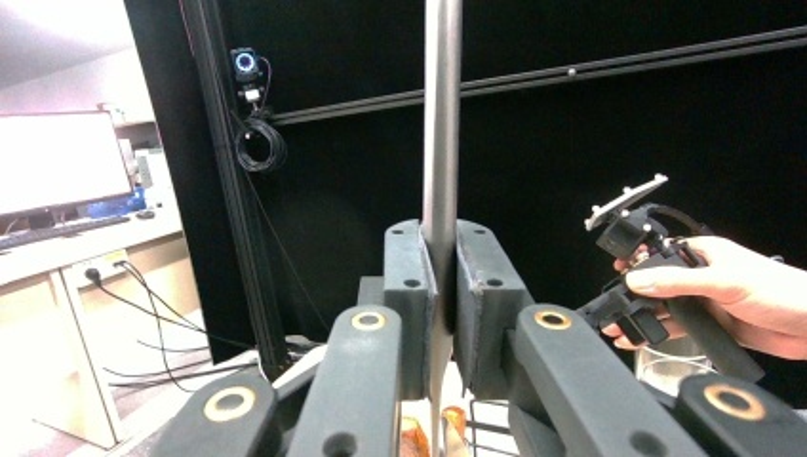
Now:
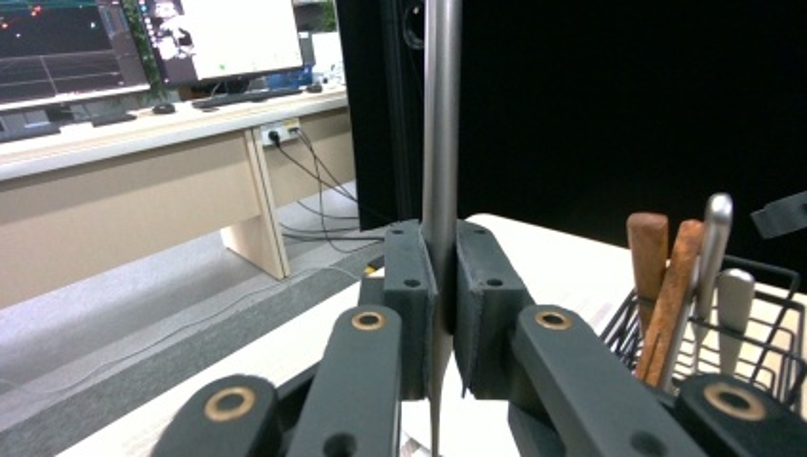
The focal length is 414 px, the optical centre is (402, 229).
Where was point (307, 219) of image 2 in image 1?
[146, 361]
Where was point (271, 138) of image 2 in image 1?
[88, 276]
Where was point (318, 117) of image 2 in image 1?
[150, 245]
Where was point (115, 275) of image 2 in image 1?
out of view
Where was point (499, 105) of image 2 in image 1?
[342, 217]
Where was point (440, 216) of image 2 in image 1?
moved
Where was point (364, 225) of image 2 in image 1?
[217, 356]
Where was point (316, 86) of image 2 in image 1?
[148, 212]
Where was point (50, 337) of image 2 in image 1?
out of view
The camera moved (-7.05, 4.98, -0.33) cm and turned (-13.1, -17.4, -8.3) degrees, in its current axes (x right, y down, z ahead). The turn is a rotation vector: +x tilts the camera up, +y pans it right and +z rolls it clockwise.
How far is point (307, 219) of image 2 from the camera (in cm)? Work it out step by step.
In image 1: (146, 361)
Lens distortion: small
Corrected for the turn = (146, 361) rotated by (13.1, 17.4, 8.3) degrees = (295, 228)
Parallax in x = 295 − 307 = -12 px
Pixels from centre = 295 − 402 = -107 px
Depth = (focal length × move right − pixels from centre × move ahead) / parallax = (414 × (-7.05) − (-107) × (-0.33)) / (-12) = (-2918.7 − 35.31) / (-12) = -2954.01 / (-12) = 246.2 cm
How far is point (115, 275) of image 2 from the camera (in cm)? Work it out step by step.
In image 1: out of view, so can't triangulate
Depth by eye ≈ 202.3 cm
